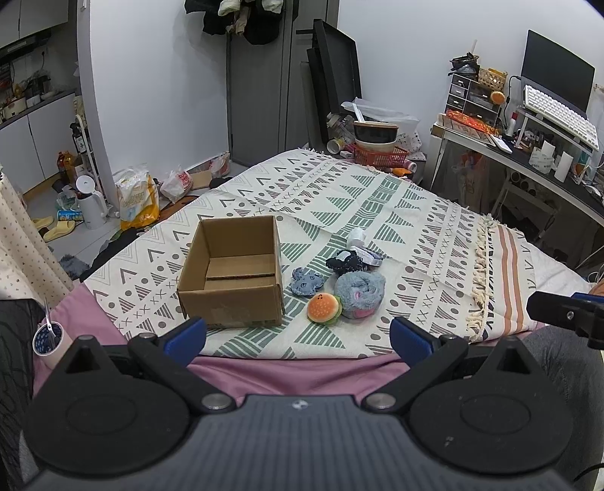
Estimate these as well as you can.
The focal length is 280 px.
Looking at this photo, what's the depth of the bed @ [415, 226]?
about 26.1 inches

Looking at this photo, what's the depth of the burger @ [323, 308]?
about 16.9 inches

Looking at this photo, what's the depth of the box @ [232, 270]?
about 21.2 inches

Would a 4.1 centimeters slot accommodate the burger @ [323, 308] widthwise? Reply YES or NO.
NO

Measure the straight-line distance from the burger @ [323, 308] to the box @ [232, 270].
about 8.2 inches

